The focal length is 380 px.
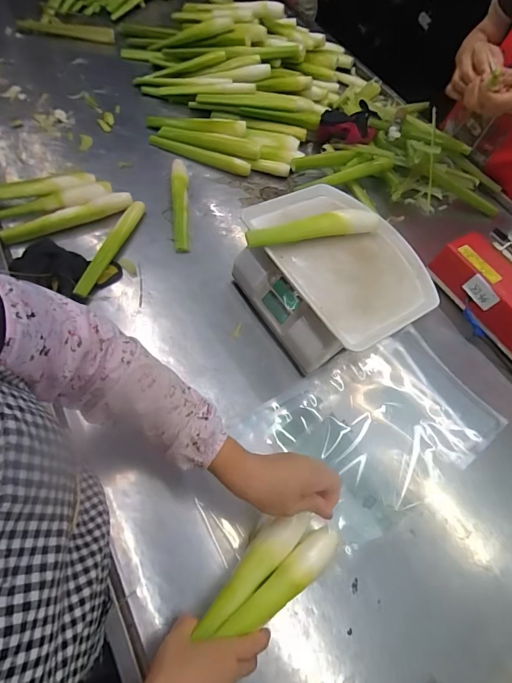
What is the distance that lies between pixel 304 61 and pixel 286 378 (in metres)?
0.882

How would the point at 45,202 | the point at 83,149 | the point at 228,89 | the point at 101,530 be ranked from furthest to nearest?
the point at 228,89 > the point at 83,149 > the point at 45,202 > the point at 101,530

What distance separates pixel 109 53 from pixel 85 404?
1.086 metres

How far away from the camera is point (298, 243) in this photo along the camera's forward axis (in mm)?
588

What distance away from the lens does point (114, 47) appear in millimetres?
1025

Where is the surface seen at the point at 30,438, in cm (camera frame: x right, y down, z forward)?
(-14.4, 6.2, 24.1)

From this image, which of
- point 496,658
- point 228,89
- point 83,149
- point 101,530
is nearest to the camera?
point 101,530

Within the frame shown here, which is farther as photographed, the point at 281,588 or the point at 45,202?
the point at 45,202

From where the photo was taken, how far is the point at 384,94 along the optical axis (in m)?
1.041

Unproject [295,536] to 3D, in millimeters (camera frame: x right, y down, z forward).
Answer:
(46, 225, 440)

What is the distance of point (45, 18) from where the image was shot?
99.2 cm

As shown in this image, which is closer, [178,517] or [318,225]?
[178,517]

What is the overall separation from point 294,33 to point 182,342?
35.49 inches

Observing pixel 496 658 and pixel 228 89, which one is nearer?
pixel 496 658

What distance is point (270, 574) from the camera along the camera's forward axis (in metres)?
0.422

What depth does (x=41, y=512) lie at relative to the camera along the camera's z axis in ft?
0.797

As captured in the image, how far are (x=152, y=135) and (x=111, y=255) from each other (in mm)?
368

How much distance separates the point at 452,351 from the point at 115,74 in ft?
3.429

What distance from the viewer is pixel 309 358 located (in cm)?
59.3

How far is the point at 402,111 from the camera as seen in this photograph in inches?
36.48

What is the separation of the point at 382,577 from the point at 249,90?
100.6 centimetres

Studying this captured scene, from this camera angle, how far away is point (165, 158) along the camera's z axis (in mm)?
816

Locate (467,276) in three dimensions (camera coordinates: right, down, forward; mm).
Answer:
(387, -119, 692)
